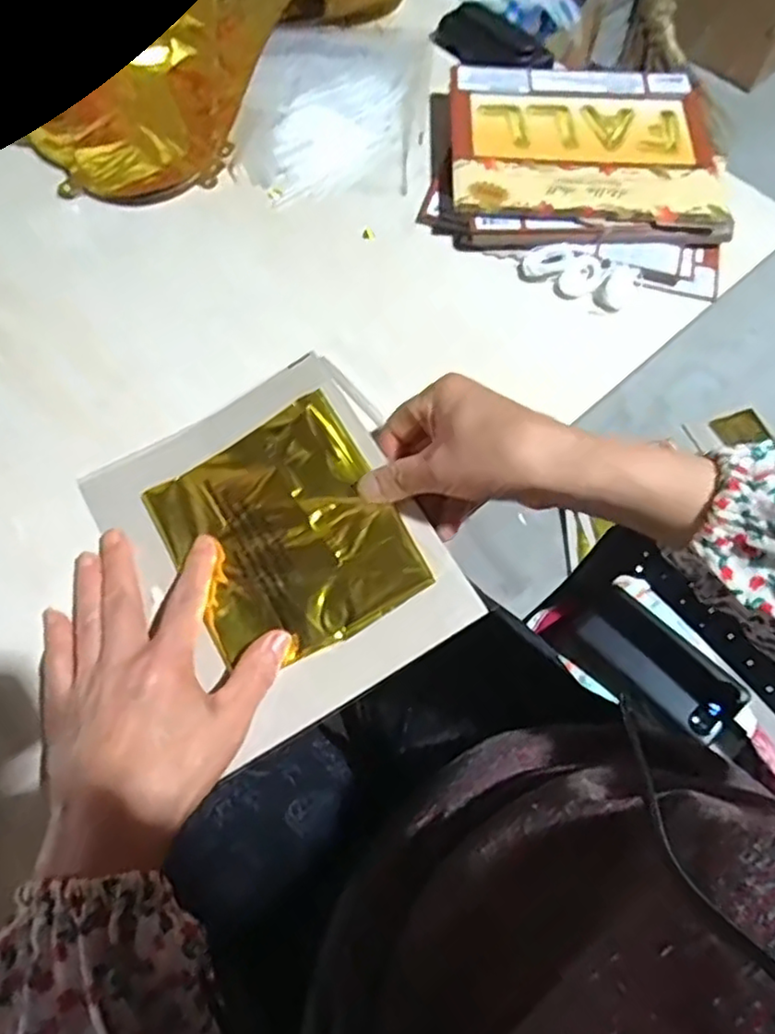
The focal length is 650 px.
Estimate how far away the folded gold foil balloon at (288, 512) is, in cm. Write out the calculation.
Edge pixels: (230, 445), (347, 640)
Physical size ~ 13.0 cm
Size in pixels = sqrt((347 - 230)**2 + (640 - 445)**2) = 227 px
Distance from the camera = focal length * physical size / size in pixels = 650 * 13.0 / 227 = 37.2 cm
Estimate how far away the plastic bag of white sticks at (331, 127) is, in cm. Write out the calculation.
Edge pixels: (233, 131), (423, 131)
Physical size ~ 15.3 cm
Size in pixels = 423 - 233 = 190 px
Distance from the camera = focal length * physical size / size in pixels = 650 * 15.3 / 190 = 52.3 cm
